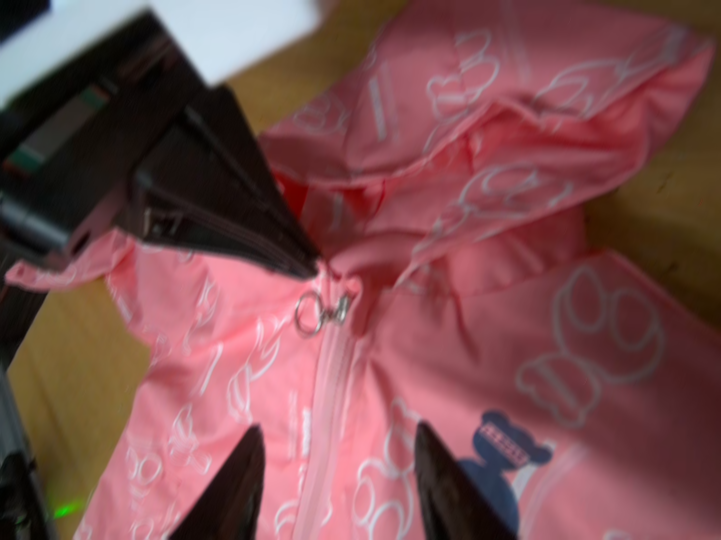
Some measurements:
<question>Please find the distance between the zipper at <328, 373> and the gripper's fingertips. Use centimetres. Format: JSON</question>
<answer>{"value_cm": 6.2}</answer>
